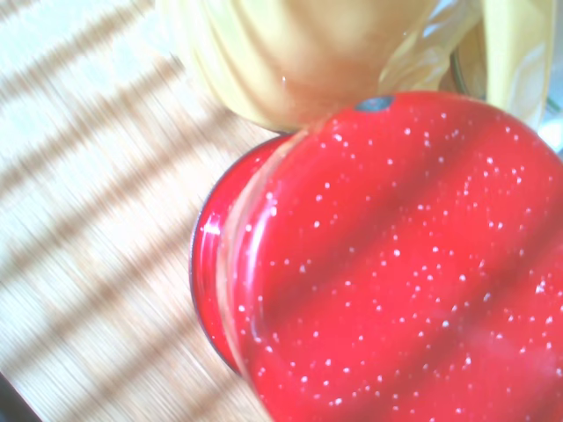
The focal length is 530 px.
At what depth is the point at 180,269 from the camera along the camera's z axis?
0.170m

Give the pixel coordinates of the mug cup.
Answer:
(387, 265)

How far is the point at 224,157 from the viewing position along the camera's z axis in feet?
0.576

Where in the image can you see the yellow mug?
(299, 52)

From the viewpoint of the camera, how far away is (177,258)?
17.0 cm

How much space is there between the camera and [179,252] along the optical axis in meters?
0.170

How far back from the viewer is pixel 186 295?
16.9cm
